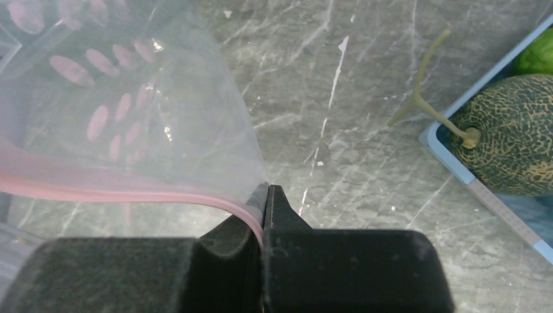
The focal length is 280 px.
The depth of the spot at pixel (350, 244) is 1.3 inches.
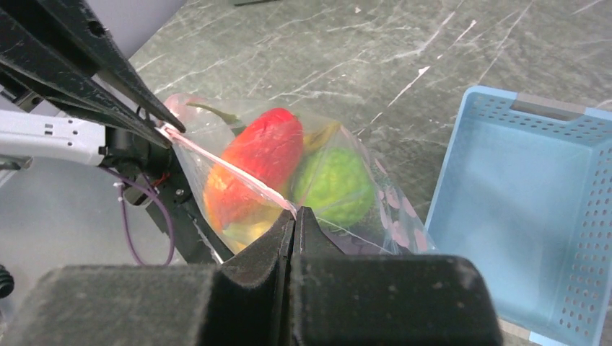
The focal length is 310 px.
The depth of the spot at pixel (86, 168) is 26.1 inches.
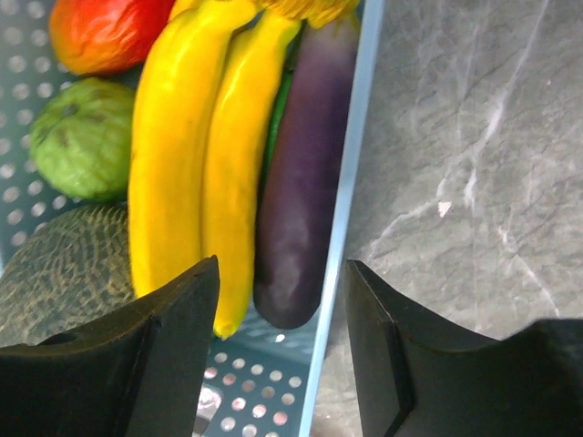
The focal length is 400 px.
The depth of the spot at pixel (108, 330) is 3.2 inches.
